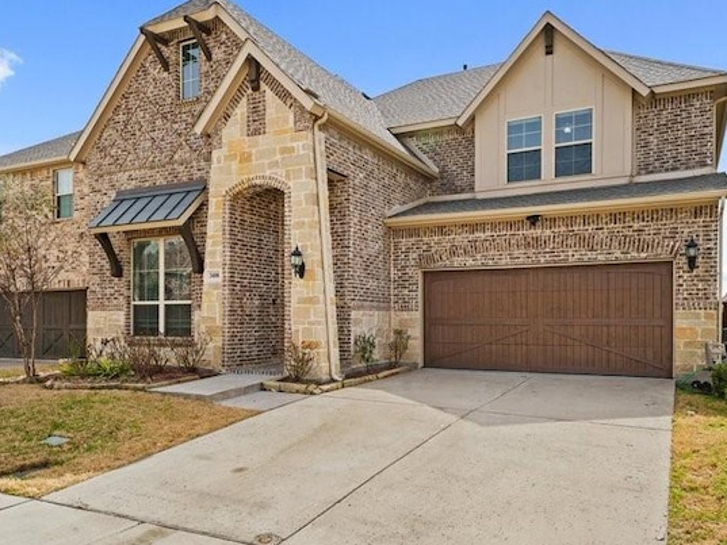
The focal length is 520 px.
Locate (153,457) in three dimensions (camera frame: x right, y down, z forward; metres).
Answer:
(-2.51, 2.23, 6.36)

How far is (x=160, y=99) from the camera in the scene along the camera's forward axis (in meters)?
13.5

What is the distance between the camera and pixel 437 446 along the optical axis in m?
6.19

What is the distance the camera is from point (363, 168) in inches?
473

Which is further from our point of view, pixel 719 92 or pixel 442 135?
pixel 442 135

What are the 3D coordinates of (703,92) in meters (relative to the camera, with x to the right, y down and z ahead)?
(7.77, -4.12, 11.65)

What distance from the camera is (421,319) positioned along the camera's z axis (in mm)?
12677

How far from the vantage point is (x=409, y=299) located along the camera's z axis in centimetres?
1279

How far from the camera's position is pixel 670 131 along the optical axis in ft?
39.3

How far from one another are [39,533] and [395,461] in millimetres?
3328

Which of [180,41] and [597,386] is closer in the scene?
[597,386]

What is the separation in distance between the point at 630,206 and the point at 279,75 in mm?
7643

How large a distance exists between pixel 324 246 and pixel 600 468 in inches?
257

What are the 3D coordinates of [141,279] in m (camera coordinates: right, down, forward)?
(-5.51, 0.18, 13.28)

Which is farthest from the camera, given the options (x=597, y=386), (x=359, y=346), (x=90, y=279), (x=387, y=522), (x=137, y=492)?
(x=90, y=279)

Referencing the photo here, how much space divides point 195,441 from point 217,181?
6.40 metres

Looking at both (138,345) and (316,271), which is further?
(138,345)

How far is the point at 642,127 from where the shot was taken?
12.2 meters

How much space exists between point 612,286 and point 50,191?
1609 centimetres

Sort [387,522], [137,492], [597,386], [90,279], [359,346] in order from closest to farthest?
[387,522] → [137,492] → [597,386] → [359,346] → [90,279]

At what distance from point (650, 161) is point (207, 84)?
1069 centimetres

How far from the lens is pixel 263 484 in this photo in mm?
5324

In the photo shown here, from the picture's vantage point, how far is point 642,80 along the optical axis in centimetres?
1219
